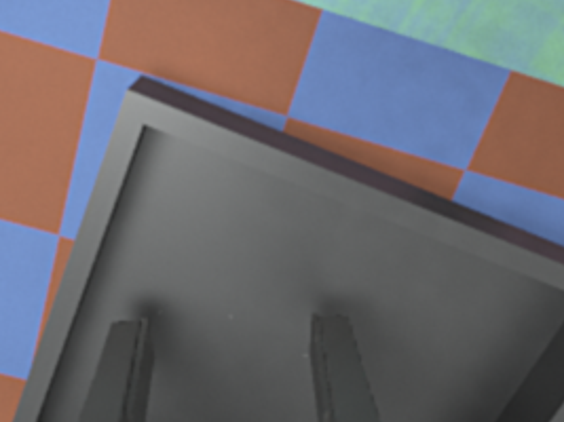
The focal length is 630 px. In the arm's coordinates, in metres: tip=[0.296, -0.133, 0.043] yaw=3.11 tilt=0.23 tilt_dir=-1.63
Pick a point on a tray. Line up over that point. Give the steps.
Tray: at (241, 334)
Where the gripper would land: (231, 314)
Gap right in the image ≈ 0.002 m
Gap up in the image ≈ -0.005 m
Image right, in the arm's axes = (cos(yaw), sin(yaw)) = (cos(3.11), sin(3.11)) = (-1.000, 0.032)
Image up, in the arm's axes = (-sin(yaw), cos(yaw)) = (-0.032, -1.000)
Move = gap right × image right + gap up × image up = 0.002 × (-1.000, 0.032) + (-0.005) × (-0.032, -1.000) = (-0.002, 0.005) m
New position = tip + move = (0.296, -0.133) + (-0.002, 0.005) = (0.294, -0.128) m
Length of the move = √((-0.002)² + 0.005²) = 0.005 m
Lined up already (within 0.02 m)? 0.005 < 0.02, so yes
